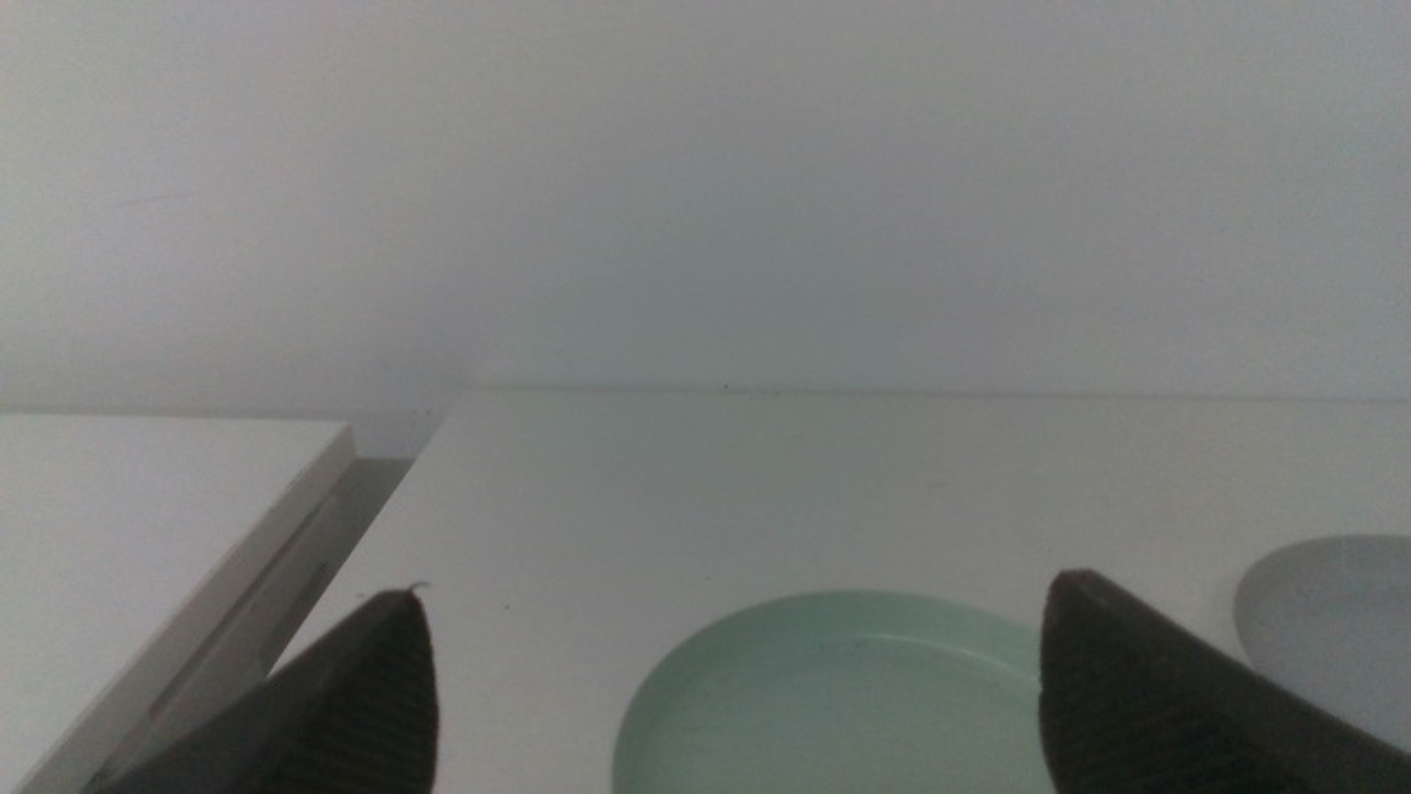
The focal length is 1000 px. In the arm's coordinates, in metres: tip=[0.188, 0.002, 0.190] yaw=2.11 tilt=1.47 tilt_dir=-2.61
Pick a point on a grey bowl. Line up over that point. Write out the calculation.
Grey bowl: pixel (1334, 607)
Where the gripper would land: below the image
Error right in the image ≈ 0.272 m
Error up in the image ≈ 0.252 m
Image right, in the arm's axes = (cos(yaw), sin(yaw)) = (cos(2.11), sin(2.11)) = (-0.513, 0.858)
Image up, in the arm's axes = (-sin(yaw), cos(yaw)) = (-0.858, -0.513)
Move = error right * image right + error up * image up = 0.272 * (-0.513, 0.858) + 0.252 * (-0.858, -0.513) = (-0.356, 0.104) m
Target = tip + move = (0.188, 0.002) + (-0.356, 0.104) = (-0.168, 0.106) m
Distance to move = sqrt((-0.356)^2 + 0.104^2) = 0.371 m
Lined up before the move (within 0.02 m)? 0.371 >= 0.02, so no
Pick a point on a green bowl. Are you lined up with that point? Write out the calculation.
Green bowl: pixel (849, 695)
Where the gripper would land: below the image
Error right in the image ≈ 0.057 m
Error up in the image ≈ 0.199 m
Image right, in the arm's axes = (cos(yaw), sin(yaw)) = (cos(2.11), sin(2.11)) = (-0.513, 0.858)
Image up, in the arm's axes = (-sin(yaw), cos(yaw)) = (-0.858, -0.513)
Move = error right * image right + error up * image up = 0.057 * (-0.513, 0.858) + 0.199 * (-0.858, -0.513) = (-0.200, -0.053) m
Target = tip + move = (0.188, 0.002) + (-0.200, -0.053) = (-0.012, -0.051) m
Distance to move = sqrt((-0.200)^2 + (-0.053)^2) = 0.207 m
Lined up (within 0.02 m)? 0.207 >= 0.02, so no
